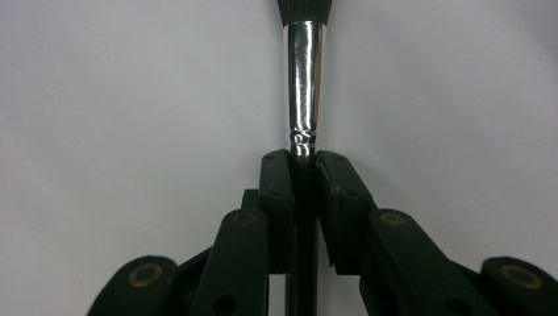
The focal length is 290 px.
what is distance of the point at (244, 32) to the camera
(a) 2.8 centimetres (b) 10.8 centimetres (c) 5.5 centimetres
b
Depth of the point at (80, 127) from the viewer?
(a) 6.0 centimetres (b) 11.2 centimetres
b
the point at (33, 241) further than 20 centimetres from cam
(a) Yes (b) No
b
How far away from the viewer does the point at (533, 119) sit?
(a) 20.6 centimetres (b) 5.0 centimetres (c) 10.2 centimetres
c
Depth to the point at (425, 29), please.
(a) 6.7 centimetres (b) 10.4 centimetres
b
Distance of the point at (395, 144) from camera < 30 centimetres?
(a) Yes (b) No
a
